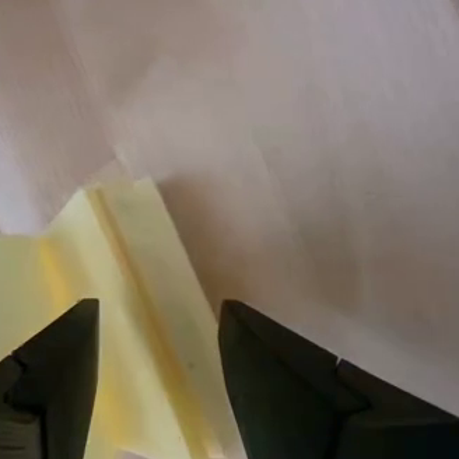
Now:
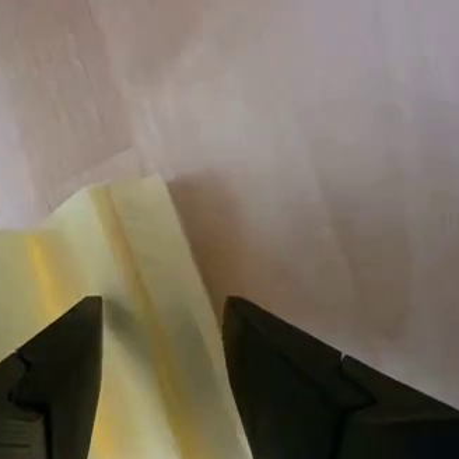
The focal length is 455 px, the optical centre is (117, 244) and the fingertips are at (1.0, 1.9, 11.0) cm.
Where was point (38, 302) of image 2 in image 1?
[51, 304]
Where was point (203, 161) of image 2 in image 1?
[178, 163]
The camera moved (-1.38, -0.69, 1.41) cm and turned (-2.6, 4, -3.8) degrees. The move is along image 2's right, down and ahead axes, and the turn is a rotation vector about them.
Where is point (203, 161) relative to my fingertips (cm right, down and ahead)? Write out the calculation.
Same point in image 1: (178, 163)
Lens distortion: small
With the camera's turn undone = (178, 163) rotated by (2.6, -4, 3.8) degrees = (152, 145)
Disparity in x = 152 - 203 = -51 px
Pixels from centre = 152 - 117 = 35 px
Depth = (focal length × move right - pixels from centre × move ahead) / disparity = (455 × (-1.38) - 35 × 1.41) / (-51) = (-627.9 - 49.35) / (-51) = -677.25 / (-51) = 13.3 cm
Right of the camera = (x - centre x) × depth / focal length = (203 - 117) × 13.3 / 455 = 2.5 cm
Down from the camera = (y - centre y) × depth / focal length = (161 - 244) × 13.3 / 455 = -2.4 cm
From the fingertips = (right, down, depth) - fingertips = (2.5, -2.4, 13.3) - (1.0, 1.9, 11.0) = (1.5, -4.3, 2.3) cm
Between the fingers? no
